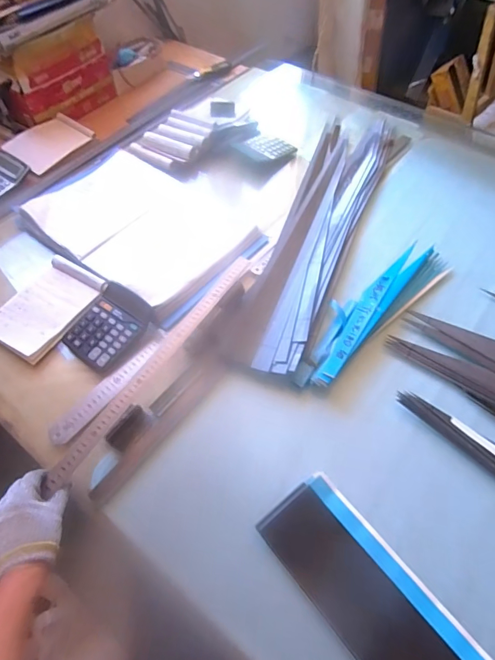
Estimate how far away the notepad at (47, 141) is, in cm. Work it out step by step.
Edges: (1, 148), (94, 133)
True size ~ 24.3 cm
Size in the image = sqrt((94 - 1)**2 + (148 - 133)**2) = 94 px
Focal length ~ 410 px
Depth = focal length * true size / size in the image = 410 * 24.3 / 94 = 106.0 cm
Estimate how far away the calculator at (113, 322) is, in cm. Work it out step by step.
Edges: (137, 295), (82, 362)
True size ~ 15.3 cm
Size in the image = sqrt((137 - 82)**2 + (362 - 295)**2) = 87 px
Depth = focal length * true size / size in the image = 410 * 15.3 / 87 = 72.1 cm
